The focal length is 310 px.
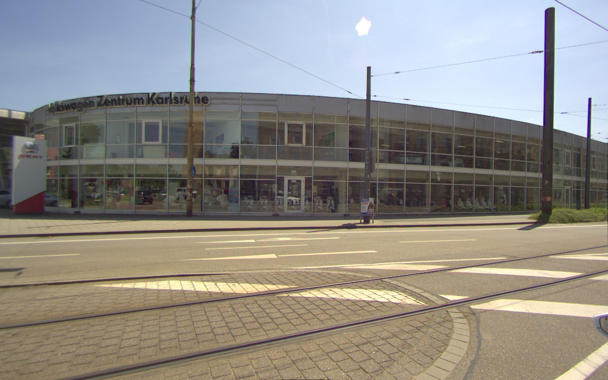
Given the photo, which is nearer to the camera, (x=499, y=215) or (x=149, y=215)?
(x=149, y=215)

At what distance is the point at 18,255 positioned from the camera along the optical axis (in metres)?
7.36

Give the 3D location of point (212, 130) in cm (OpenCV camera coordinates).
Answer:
(-678, -429, 2255)

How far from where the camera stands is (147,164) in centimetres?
1978

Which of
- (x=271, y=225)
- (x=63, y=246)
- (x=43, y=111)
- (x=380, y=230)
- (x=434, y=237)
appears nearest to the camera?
(x=63, y=246)

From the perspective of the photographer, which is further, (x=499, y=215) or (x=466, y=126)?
(x=466, y=126)

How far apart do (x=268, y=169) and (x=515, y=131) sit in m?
20.0

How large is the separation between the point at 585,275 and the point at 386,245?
14.0 feet

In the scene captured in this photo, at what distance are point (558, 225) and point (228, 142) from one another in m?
17.7

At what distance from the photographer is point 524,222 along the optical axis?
16778 mm

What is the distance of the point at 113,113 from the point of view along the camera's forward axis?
2005cm

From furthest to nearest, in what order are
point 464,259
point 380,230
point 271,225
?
point 271,225 → point 380,230 → point 464,259

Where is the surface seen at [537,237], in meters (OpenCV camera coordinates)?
(7.93, 1.49, 10.69)

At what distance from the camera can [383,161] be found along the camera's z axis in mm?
20135

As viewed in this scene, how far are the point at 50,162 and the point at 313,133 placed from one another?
18.4 meters

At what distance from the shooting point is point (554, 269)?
6.12 meters

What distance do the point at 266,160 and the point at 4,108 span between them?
21745 mm

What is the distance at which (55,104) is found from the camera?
20710mm

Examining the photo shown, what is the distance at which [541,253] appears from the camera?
25.6ft

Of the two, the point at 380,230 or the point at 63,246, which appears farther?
the point at 380,230

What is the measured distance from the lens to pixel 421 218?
17801 millimetres

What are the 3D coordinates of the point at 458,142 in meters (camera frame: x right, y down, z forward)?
(13.26, -4.22, 27.24)

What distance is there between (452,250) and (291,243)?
14.7 ft
